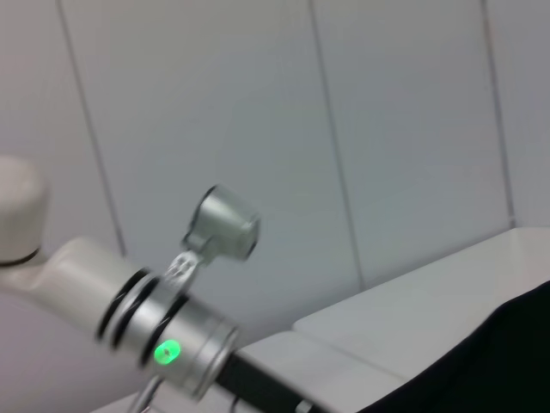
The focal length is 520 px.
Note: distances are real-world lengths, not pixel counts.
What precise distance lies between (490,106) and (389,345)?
1.943 feet

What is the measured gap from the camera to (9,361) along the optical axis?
0.728 meters

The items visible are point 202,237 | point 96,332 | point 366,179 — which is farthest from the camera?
point 366,179

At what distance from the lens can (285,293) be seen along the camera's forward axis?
0.900m

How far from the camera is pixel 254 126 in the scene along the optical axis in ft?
2.799

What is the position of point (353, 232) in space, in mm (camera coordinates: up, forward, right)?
(-45, 949, 134)

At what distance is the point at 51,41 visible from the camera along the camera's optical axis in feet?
2.378

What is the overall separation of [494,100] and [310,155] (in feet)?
1.400

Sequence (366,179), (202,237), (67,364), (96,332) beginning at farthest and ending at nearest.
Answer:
(366,179) → (67,364) → (202,237) → (96,332)

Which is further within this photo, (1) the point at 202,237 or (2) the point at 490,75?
(2) the point at 490,75

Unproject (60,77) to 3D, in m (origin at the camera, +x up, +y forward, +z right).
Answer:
(0.183, 0.733, -0.306)

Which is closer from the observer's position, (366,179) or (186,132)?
(186,132)

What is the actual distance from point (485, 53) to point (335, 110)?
1.179ft

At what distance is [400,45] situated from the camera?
0.955 meters

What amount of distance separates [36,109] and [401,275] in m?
0.667

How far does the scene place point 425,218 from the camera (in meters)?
1.015

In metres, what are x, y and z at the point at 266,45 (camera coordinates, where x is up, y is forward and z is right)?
(0.265, 0.851, -0.022)

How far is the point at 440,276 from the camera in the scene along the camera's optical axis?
0.924 m

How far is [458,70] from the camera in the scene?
1014mm

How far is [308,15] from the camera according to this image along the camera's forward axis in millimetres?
877

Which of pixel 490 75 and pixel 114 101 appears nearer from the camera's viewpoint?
pixel 114 101

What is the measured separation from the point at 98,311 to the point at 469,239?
2.801ft

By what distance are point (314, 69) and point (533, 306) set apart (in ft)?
1.636
